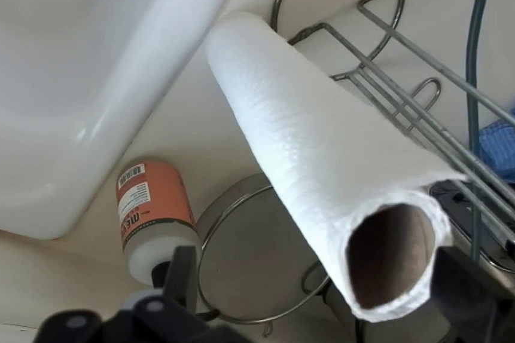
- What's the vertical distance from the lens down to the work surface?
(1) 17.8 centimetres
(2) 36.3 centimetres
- 2
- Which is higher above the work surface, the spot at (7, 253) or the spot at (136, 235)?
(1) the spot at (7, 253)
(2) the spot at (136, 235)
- 2
